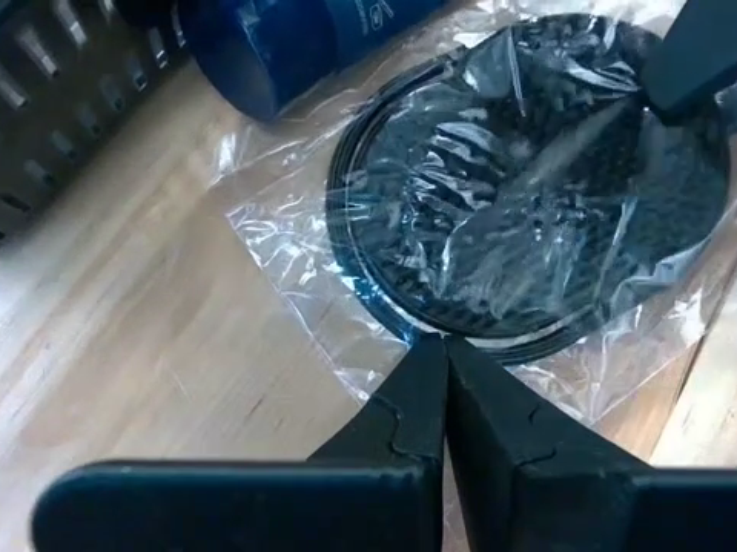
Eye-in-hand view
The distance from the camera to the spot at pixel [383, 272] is 4.3 in.
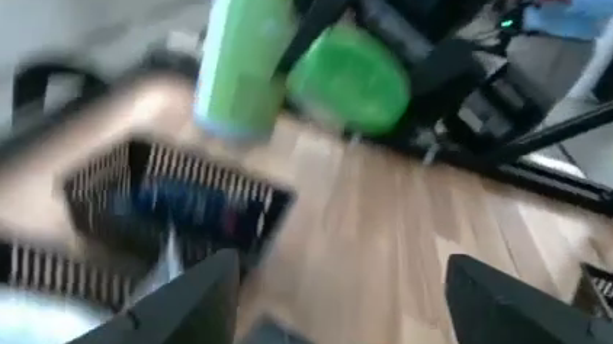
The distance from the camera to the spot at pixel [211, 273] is 3.6 in.
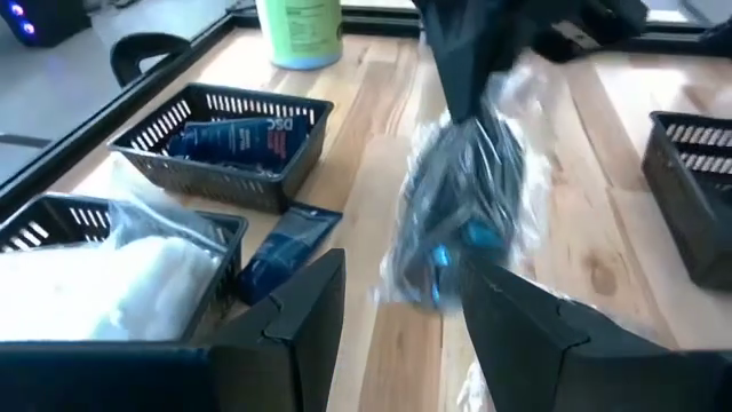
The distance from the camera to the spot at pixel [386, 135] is 15.2 in.
